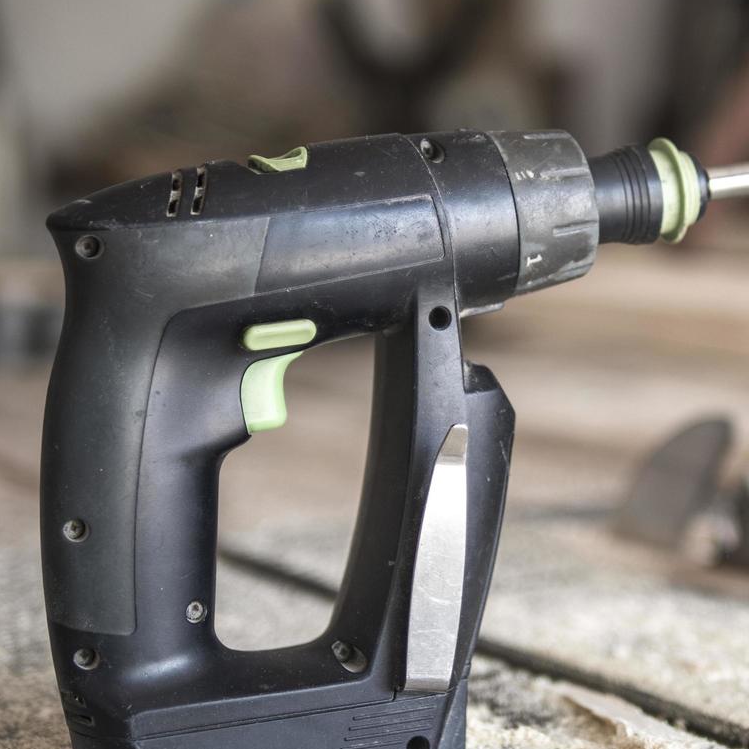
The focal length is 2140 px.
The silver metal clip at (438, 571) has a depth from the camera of 653mm.
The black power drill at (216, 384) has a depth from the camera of 641mm.
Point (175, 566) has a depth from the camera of 644mm.
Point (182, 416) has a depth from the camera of 638mm.
